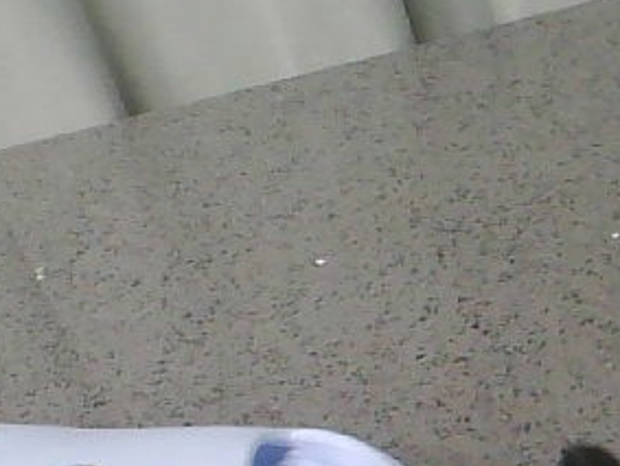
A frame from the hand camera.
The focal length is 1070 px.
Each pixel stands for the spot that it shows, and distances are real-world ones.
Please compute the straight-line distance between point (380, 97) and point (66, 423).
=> ~9.1 inches
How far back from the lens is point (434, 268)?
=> Around 16.3 inches.
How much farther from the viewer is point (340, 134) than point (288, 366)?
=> by 5.1 inches
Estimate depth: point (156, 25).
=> Looks like 23.8 inches.
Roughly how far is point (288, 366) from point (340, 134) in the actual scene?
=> My estimate is 6.4 inches.
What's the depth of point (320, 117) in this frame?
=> It's 21.3 inches away.
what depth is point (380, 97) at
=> 21.2 inches.
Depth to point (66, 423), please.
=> About 15.8 inches from the camera.
